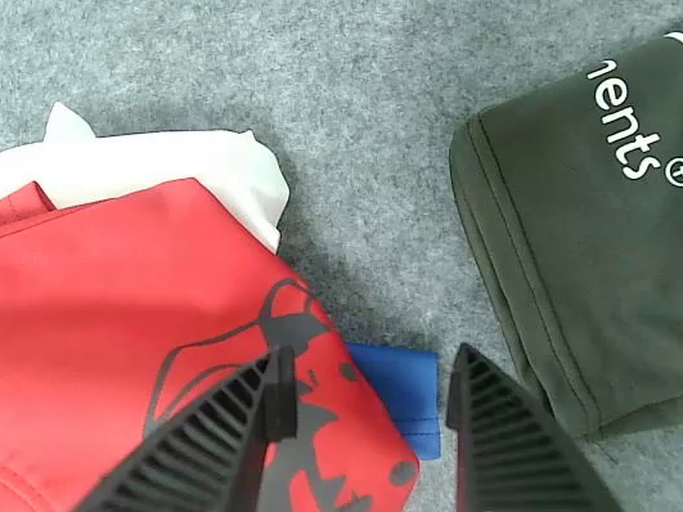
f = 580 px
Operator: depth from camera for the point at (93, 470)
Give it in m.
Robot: Roughly 0.185 meters.
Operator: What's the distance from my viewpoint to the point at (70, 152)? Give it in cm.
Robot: The camera is 23.5 centimeters from the point at (70, 152).
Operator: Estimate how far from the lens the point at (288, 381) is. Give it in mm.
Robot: I'd estimate 122 millimeters.
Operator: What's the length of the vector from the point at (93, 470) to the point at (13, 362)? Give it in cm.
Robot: 4.3 centimeters or so.
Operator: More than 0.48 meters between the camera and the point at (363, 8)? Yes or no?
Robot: no
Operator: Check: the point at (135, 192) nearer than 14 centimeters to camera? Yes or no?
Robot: no
